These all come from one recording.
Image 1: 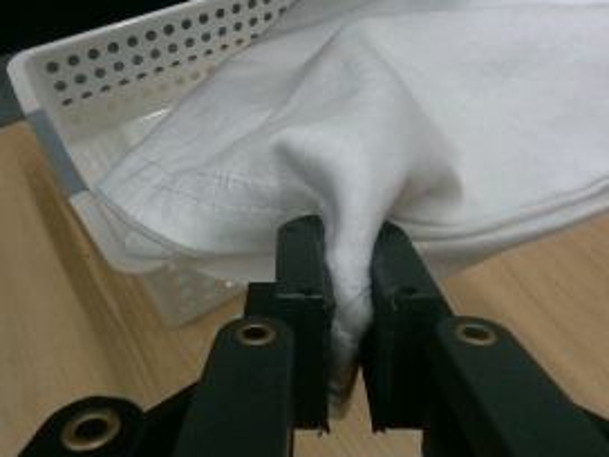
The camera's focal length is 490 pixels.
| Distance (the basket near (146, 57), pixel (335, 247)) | 33.6 cm |
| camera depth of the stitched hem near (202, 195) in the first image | 12.2 cm |
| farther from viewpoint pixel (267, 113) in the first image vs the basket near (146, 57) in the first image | the basket near (146, 57) in the first image |
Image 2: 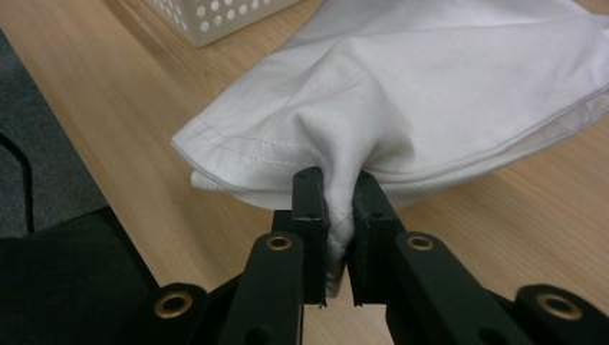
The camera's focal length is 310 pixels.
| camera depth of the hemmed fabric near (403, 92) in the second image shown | 11.6 cm |
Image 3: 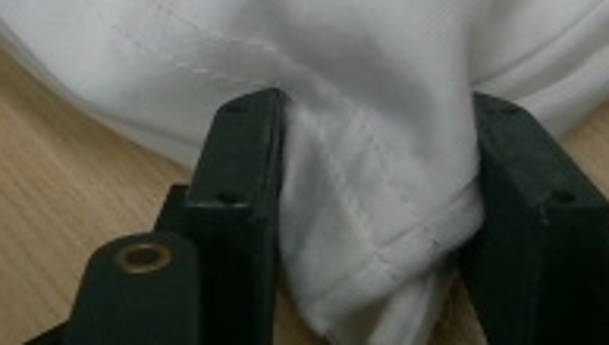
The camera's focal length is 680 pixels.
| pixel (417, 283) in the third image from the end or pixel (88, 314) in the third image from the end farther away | pixel (88, 314) in the third image from the end |
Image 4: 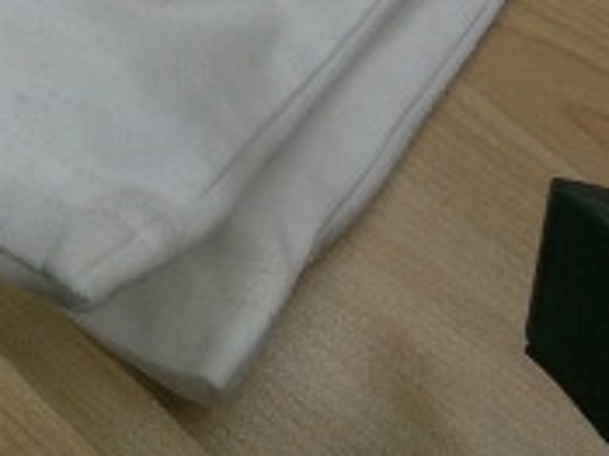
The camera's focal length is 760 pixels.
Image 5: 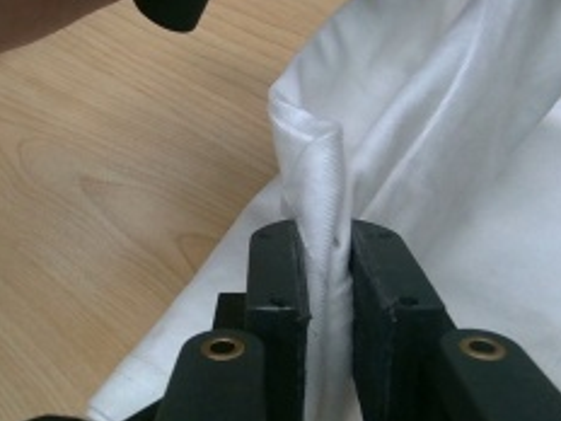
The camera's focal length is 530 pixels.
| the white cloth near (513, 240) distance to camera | 20.8 cm |
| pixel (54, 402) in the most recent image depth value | 18.3 cm |
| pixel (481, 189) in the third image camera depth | 8.4 cm |
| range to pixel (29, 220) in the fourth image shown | 11.5 cm |
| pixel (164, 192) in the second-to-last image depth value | 11.9 cm |
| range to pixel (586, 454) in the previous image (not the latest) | 13.4 cm |
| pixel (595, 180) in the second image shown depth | 24.7 cm |
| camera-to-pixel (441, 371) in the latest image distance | 6.8 cm |
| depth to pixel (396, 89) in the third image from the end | 9.0 cm |
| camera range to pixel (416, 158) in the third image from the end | 8.8 cm |
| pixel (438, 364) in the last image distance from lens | 6.8 cm |
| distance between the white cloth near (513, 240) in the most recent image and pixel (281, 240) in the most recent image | 14.4 cm |
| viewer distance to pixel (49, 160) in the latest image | 24.4 cm |
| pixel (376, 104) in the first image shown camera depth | 10.3 cm |
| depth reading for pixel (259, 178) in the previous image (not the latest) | 13.5 cm |
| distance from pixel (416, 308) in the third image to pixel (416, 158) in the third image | 1.9 cm |
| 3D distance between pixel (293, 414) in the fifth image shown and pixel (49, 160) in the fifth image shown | 20.6 cm |
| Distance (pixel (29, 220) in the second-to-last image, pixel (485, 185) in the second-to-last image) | 8.6 cm |
